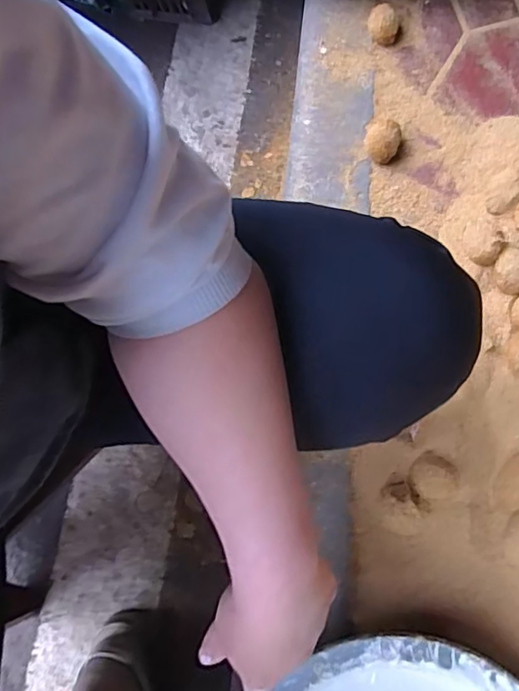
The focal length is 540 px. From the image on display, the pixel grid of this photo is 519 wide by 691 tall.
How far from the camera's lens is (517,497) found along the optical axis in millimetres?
591

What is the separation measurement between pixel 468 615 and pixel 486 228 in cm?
44.0

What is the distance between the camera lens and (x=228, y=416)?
1.034ft

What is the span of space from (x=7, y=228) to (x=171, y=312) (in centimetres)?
8.8

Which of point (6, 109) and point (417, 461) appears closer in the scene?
point (6, 109)

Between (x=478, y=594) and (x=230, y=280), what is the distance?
1.649 feet

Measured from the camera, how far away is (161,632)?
804 millimetres

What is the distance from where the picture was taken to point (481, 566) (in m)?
0.607

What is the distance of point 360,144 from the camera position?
74.4 centimetres

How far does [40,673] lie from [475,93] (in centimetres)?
97.6

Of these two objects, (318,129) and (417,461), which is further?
(318,129)

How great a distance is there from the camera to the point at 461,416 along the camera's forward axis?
0.622 metres

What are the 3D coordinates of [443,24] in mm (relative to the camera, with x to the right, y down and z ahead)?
(299, -529, 751)

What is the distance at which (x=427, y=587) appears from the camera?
2.086ft

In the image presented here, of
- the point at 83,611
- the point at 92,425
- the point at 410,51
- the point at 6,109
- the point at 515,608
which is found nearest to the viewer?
the point at 6,109

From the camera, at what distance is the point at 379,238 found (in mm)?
357

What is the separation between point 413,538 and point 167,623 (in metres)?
0.348

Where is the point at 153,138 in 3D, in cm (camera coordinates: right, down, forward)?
(-4.5, -9.4, 23.7)

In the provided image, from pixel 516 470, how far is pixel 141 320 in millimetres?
495

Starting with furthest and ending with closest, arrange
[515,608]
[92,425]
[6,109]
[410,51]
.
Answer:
[410,51] > [515,608] > [92,425] > [6,109]

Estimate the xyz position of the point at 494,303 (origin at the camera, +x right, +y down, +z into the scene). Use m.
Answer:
(0.310, -0.058, 0.659)

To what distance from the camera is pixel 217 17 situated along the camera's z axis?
0.949m
